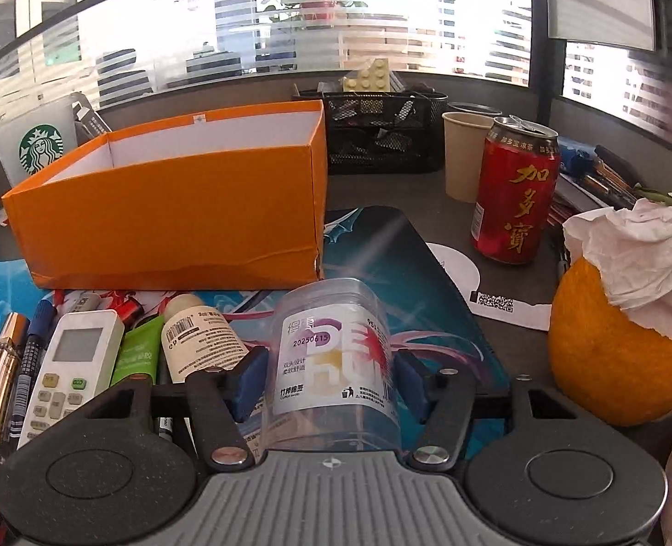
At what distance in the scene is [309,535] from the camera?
3.8cm

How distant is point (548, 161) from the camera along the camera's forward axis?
205 millimetres

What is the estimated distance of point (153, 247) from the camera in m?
0.217

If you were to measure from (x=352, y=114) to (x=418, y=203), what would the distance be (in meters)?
0.148

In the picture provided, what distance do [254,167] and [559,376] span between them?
201 mm

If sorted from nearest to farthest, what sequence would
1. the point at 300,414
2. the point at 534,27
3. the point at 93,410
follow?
1. the point at 93,410
2. the point at 300,414
3. the point at 534,27

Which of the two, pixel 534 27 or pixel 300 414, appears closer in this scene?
pixel 300 414

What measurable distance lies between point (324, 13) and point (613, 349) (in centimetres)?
51.7

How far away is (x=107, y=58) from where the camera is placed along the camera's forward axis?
38.9cm

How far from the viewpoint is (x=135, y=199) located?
0.195m

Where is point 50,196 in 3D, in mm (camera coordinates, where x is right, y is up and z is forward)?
(-216, 59, 189)

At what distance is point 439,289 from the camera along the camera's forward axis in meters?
0.240

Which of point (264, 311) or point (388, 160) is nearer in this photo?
point (264, 311)

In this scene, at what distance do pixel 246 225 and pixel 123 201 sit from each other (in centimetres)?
8.9

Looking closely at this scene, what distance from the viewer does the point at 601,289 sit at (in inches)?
4.47

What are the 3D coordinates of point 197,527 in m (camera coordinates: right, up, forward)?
(-0.020, -0.037, 0.037)

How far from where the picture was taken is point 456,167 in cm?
34.7

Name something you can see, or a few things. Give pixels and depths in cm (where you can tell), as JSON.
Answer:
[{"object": "clear plastic jar", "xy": [333, 360]}, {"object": "open orange box", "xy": [172, 217], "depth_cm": 20.4}]
